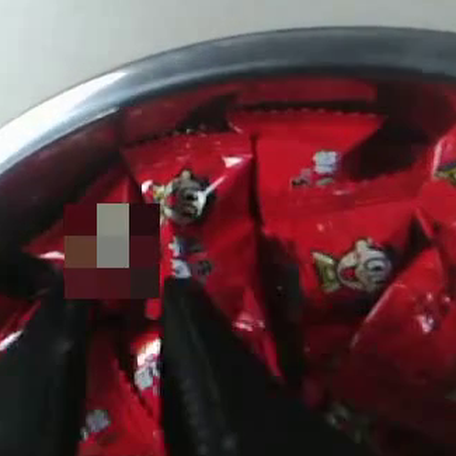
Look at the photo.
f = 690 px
The forward offset of the steel bowl at <13, 181> from the gripper's fingertips along the approach axis is 2.9 centimeters.
To be in line with the steel bowl at <13, 181>, the fingertips should slide 2.3 centimeters left.
From the wrist cam's viewpoint, getting the tool on the steel bowl at <13, 181> means going up.
